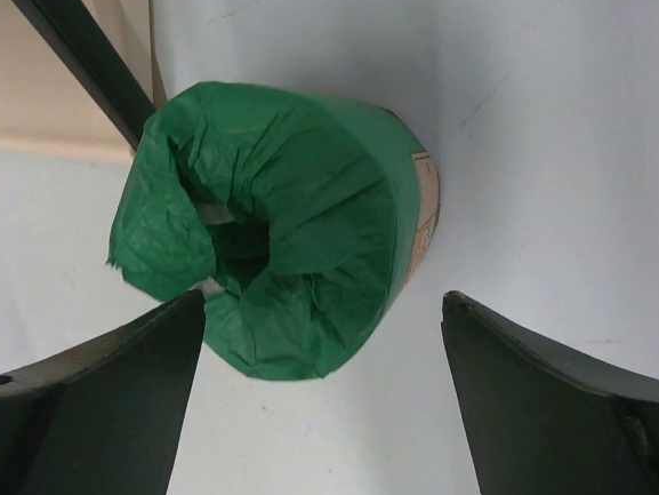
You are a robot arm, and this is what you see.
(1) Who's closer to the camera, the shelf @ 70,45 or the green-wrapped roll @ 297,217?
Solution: The green-wrapped roll.
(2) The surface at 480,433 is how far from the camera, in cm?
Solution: 11.3 cm.
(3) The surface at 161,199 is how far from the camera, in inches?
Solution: 5.8 in.
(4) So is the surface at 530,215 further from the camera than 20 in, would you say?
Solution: No.
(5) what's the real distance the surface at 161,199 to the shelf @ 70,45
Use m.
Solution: 0.128 m.
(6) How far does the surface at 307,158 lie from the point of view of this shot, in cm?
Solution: 13.7 cm.
